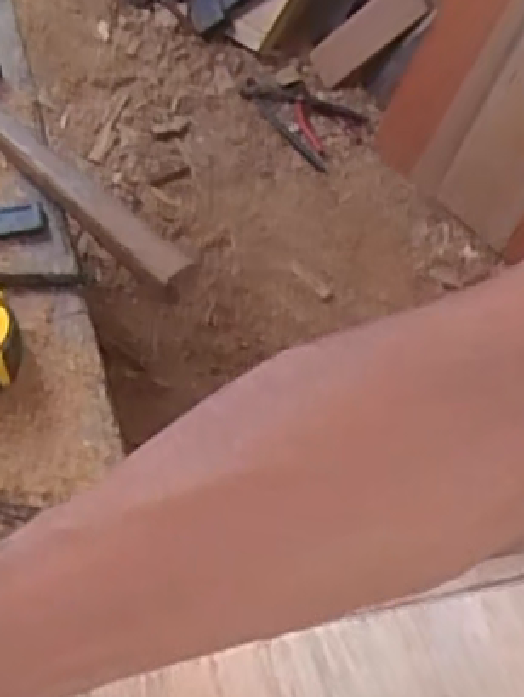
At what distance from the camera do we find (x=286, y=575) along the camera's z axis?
313 mm

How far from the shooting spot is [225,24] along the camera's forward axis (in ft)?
5.108

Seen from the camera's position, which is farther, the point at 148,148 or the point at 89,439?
the point at 148,148

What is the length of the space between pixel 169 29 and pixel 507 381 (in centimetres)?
139.2

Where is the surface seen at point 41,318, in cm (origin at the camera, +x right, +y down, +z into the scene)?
(-14.4, -2.0, 64.6)

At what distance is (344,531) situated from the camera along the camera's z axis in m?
0.309

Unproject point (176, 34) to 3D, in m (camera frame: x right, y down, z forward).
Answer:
(-0.138, -0.505, 1.551)

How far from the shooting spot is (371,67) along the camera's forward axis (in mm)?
1577

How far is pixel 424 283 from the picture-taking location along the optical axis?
1435 mm

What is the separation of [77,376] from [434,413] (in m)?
0.369

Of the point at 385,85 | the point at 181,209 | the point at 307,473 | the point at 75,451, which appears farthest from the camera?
the point at 385,85

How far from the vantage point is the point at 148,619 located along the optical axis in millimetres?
308

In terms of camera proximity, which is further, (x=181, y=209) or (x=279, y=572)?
(x=181, y=209)

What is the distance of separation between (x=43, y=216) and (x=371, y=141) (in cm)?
94.8

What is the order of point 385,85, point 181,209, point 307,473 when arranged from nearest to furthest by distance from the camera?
point 307,473 < point 181,209 < point 385,85

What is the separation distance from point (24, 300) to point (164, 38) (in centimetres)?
102.0

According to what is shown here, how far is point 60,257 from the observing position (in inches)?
26.09

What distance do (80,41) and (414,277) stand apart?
650 mm

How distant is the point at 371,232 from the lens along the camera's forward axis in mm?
1465

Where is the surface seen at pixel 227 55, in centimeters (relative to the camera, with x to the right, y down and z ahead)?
(-5.6, -47.4, 156.2)

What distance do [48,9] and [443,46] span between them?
63.4 centimetres

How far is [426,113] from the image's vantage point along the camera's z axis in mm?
1525

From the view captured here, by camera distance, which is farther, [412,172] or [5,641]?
[412,172]
